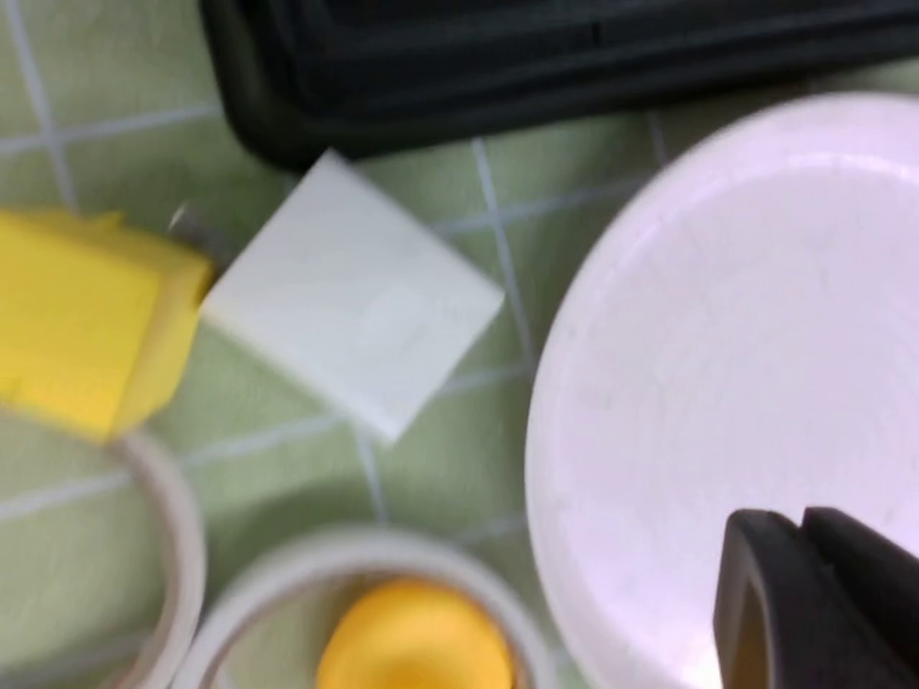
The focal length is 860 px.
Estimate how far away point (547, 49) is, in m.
0.237
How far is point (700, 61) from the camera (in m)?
0.247
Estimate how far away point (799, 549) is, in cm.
9.8
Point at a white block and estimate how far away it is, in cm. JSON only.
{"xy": [352, 307], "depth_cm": 21.7}
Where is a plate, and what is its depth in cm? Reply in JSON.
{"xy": [718, 361], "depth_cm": 25.6}
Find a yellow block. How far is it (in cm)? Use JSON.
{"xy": [86, 323], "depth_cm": 18.1}
